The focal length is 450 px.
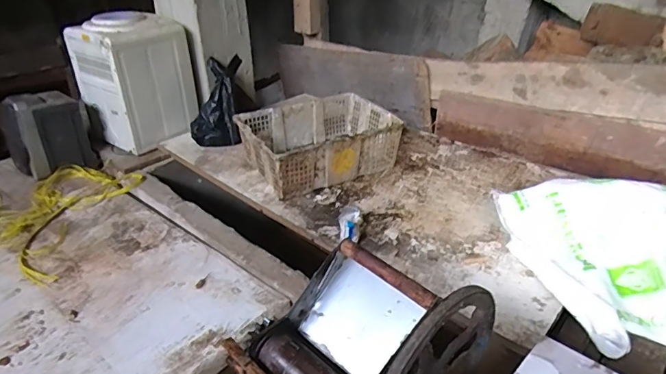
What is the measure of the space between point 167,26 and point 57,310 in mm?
1035

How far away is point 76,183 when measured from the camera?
1.507 meters

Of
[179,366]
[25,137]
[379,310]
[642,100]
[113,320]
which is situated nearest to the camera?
[379,310]

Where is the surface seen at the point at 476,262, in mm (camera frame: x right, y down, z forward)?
(351, 183, 1105)

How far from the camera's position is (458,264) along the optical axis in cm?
109.7

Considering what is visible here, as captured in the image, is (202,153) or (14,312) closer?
(14,312)

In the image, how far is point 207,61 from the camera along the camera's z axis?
5.672 feet

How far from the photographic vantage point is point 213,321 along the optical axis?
0.990 meters

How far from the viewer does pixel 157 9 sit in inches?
66.46

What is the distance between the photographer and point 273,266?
1.140 meters

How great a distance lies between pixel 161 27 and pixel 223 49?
0.815 feet

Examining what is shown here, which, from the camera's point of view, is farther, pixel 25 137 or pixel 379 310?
pixel 25 137

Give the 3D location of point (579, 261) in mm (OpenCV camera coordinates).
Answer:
(526, 159, 965)

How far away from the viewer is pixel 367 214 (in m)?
1.283

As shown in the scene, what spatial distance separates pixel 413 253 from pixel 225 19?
117.4 centimetres

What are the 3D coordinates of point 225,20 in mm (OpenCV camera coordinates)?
(-410, -638, 1730)

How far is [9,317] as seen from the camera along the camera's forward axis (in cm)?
99.9

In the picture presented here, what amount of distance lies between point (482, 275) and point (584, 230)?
240 mm

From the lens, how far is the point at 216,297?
41.61 inches

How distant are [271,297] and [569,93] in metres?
1.118

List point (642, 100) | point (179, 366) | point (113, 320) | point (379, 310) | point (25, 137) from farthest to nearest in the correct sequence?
1. point (25, 137)
2. point (642, 100)
3. point (113, 320)
4. point (179, 366)
5. point (379, 310)

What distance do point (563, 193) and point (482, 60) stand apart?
27.32 inches

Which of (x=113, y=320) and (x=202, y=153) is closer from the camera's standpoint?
(x=113, y=320)
